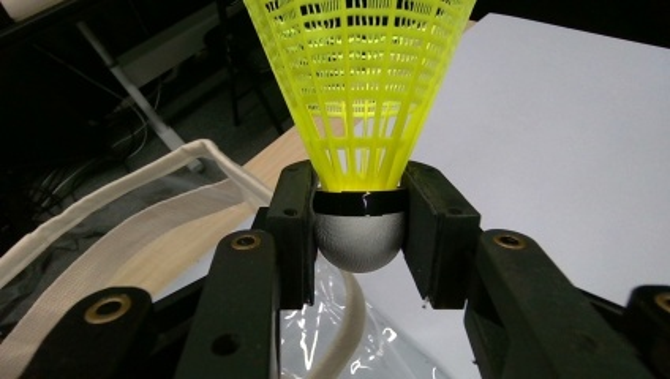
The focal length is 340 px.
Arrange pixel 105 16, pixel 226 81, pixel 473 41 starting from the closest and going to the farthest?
1. pixel 473 41
2. pixel 105 16
3. pixel 226 81

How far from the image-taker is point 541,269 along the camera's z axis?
64 millimetres

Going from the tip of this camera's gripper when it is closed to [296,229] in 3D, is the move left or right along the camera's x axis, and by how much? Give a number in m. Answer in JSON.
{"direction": "left", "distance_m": 0.018}

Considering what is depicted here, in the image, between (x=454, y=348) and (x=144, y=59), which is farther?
(x=144, y=59)

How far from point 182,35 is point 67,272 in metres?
1.360

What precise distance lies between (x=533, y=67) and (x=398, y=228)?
1.608 ft

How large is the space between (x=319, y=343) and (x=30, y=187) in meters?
1.814

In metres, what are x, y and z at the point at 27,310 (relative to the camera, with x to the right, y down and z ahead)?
(-0.188, 0.074, 0.209)

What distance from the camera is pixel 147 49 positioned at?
1305mm

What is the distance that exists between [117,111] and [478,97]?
174.9 centimetres

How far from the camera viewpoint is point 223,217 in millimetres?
419

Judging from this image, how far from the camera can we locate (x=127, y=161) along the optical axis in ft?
5.013

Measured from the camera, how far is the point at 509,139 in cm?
40.5

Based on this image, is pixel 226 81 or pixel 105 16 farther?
pixel 226 81

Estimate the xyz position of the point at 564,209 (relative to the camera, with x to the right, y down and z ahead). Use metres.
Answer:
(0.229, 0.019, 0.340)

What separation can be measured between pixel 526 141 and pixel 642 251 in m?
0.155

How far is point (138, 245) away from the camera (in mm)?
240

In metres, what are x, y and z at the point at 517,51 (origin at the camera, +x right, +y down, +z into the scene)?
(0.267, -0.203, 0.499)

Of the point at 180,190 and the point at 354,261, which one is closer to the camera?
the point at 354,261

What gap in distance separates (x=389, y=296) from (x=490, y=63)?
373 millimetres

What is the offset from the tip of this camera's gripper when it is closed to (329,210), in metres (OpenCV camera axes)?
(-0.011, -0.002, -0.019)

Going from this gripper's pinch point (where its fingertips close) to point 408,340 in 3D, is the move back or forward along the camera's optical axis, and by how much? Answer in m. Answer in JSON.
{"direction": "forward", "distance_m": 0.182}

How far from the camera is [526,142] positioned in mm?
398

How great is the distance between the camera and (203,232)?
0.415 metres

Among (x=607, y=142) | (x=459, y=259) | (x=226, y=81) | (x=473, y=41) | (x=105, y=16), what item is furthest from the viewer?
(x=226, y=81)

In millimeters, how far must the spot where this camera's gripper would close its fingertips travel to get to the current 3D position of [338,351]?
54

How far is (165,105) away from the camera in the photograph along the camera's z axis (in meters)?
1.724
